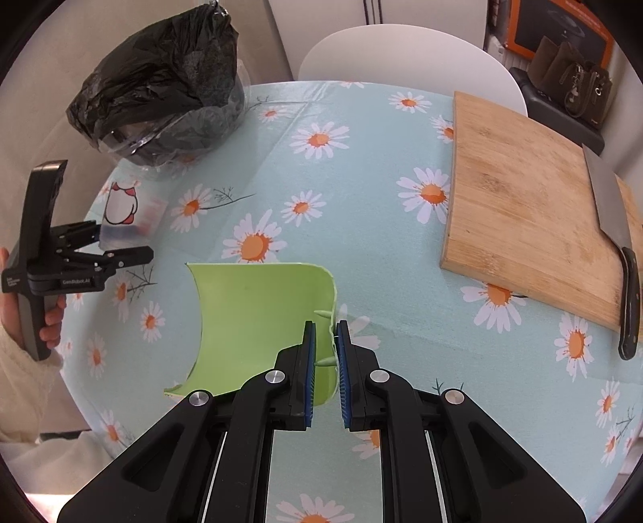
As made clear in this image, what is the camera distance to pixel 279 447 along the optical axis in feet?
0.472

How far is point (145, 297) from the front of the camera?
213mm

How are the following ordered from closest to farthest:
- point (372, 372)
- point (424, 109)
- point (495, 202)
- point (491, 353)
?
point (372, 372), point (491, 353), point (495, 202), point (424, 109)

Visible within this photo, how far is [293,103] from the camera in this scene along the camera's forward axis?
284 mm

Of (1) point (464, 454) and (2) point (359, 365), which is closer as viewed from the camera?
(1) point (464, 454)

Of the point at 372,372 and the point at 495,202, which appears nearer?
the point at 372,372

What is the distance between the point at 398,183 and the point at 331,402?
18.6 centimetres

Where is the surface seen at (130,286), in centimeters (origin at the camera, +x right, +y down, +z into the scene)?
(-22.0, 2.2, 22.4)

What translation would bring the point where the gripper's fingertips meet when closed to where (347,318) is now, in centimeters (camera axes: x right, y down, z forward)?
(1.8, -0.1, 4.2)

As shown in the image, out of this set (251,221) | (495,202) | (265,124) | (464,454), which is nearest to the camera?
(464,454)

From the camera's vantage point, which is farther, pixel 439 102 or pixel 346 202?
pixel 439 102

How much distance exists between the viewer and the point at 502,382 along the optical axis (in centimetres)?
13.0

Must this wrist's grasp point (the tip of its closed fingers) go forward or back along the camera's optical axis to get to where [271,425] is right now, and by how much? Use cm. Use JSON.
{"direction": "back", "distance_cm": 6.8}

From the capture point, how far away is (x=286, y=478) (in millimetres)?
133

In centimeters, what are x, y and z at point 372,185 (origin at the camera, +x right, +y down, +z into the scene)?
(4.6, -7.2, 20.8)

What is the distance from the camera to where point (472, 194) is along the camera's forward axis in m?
0.169

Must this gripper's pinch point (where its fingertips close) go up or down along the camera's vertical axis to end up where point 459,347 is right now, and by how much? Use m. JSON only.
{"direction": "down", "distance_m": 0.020}

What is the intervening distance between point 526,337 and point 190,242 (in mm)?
314

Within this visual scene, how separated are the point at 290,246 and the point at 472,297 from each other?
0.488 ft

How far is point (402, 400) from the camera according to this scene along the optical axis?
0.064 m

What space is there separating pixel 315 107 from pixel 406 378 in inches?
12.33

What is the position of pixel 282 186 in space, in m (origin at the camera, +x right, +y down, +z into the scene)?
(-0.036, -0.077, 0.227)

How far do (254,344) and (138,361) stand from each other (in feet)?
0.557

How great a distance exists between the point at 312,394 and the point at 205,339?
0.088 m

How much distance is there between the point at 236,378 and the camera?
12.6 cm

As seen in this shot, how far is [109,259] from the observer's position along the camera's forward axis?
159 millimetres

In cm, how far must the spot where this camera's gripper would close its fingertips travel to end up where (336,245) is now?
8.5
